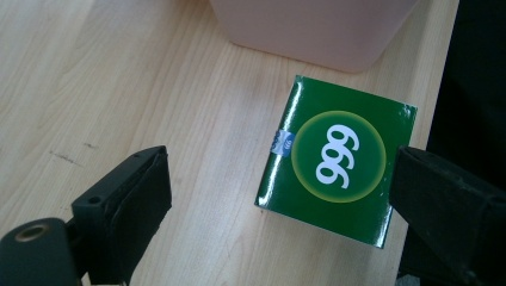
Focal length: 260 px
3D dist the pink box @ (316, 30) to the small blue label @ (283, 143): 4 in
the small blue label depth value: 6 in
farther target (the pink box, the green carton): the pink box
